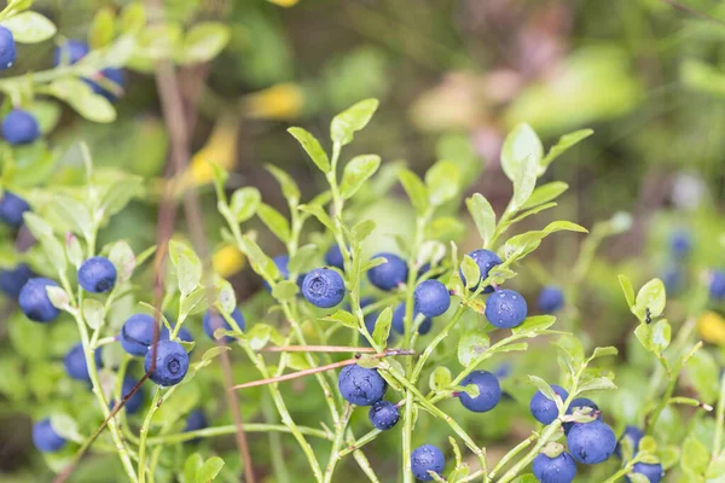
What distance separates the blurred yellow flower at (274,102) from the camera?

354 millimetres.

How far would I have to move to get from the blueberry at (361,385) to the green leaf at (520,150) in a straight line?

57 millimetres.

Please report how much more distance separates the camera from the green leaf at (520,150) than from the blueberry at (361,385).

31 millimetres.

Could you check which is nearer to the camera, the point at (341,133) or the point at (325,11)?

The point at (341,133).

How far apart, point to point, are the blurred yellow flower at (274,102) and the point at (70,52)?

116 millimetres.

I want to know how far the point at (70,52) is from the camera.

243 millimetres.

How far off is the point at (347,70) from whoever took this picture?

364 millimetres.

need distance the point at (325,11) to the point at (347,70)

23 millimetres.

